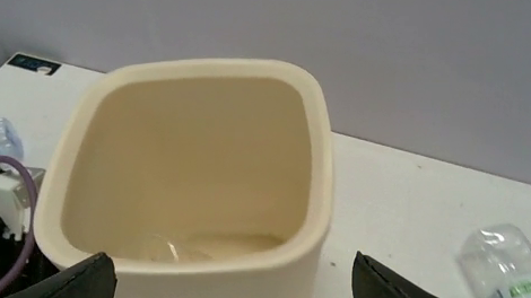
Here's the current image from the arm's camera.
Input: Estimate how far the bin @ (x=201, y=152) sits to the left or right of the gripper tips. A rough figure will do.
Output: 5 cm left
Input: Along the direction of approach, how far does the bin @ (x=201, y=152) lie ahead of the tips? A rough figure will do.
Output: 26 cm
